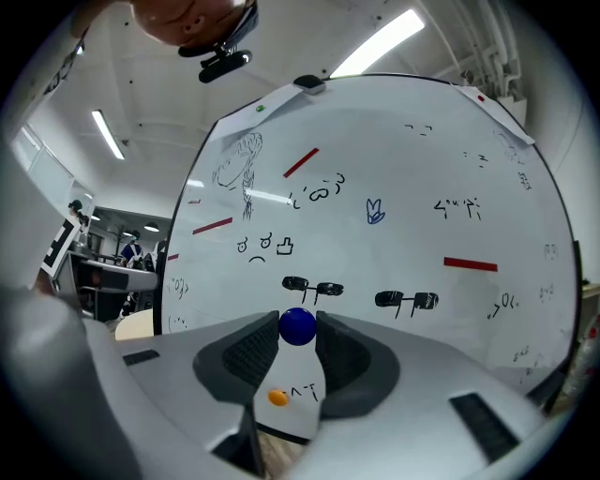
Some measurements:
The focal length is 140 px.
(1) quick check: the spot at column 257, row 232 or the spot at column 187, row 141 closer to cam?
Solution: The spot at column 257, row 232.
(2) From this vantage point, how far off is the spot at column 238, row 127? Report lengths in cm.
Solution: Approximately 33.2 centimeters.
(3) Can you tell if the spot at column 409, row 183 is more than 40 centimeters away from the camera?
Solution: No.
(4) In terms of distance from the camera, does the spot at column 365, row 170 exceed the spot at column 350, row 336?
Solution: Yes.
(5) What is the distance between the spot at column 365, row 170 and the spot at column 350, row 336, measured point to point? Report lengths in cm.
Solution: Approximately 21.6 centimeters.
